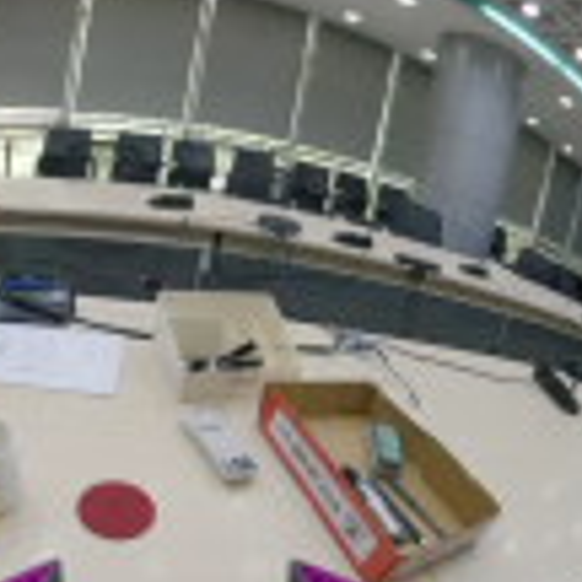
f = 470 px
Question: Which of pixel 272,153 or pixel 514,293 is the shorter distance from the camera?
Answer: pixel 514,293

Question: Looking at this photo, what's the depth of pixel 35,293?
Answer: 0.85 m

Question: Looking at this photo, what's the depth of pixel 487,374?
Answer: 1.25 m

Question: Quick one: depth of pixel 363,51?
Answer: 5.84 m

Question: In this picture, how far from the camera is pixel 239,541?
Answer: 0.47 m

